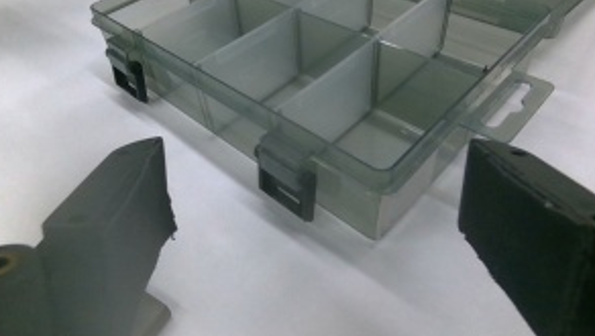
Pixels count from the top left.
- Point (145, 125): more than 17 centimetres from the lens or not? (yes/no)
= Yes
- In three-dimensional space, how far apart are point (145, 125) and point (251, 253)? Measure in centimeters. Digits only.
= 9.8
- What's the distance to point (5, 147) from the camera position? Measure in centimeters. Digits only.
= 21.9
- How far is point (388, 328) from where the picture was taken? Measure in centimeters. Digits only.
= 14.6
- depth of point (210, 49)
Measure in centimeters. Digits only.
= 24.8
